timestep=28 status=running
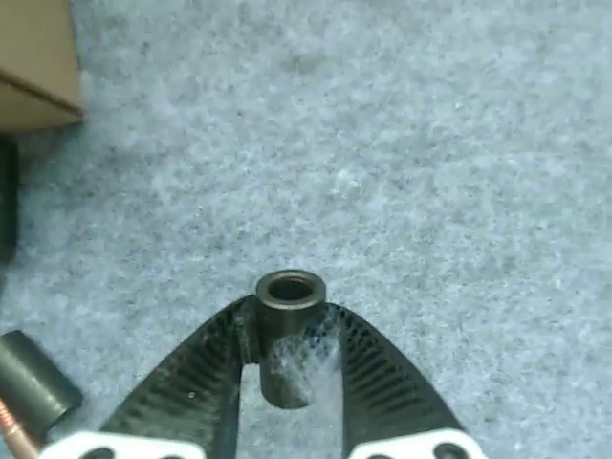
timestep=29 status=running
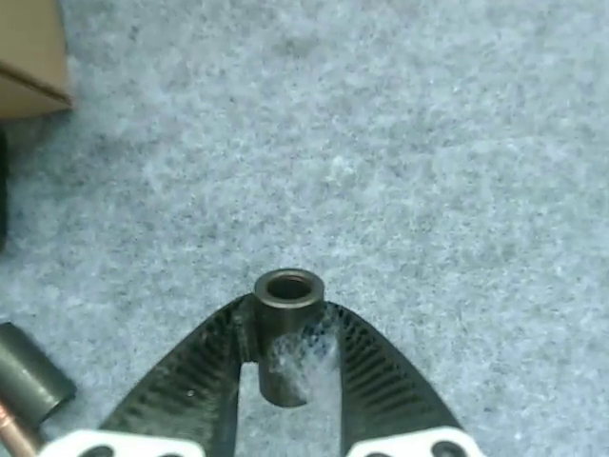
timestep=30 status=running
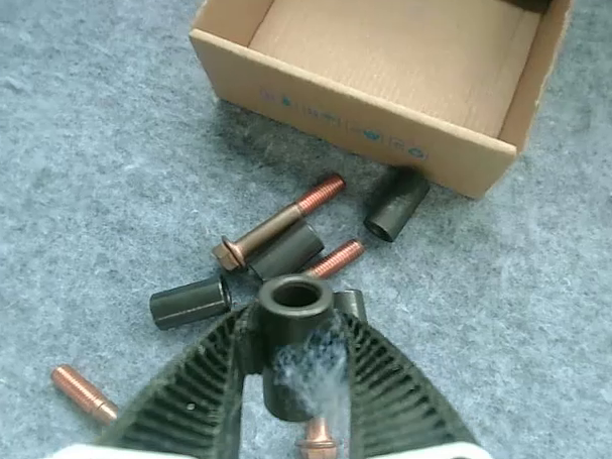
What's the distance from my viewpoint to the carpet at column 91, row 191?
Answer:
244mm.
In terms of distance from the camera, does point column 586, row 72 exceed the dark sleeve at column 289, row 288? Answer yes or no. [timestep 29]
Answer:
Yes.
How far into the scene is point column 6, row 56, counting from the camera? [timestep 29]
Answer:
113mm.
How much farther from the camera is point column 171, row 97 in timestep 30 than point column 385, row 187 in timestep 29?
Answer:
110mm.
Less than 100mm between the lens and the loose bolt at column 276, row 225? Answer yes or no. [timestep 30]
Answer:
No.
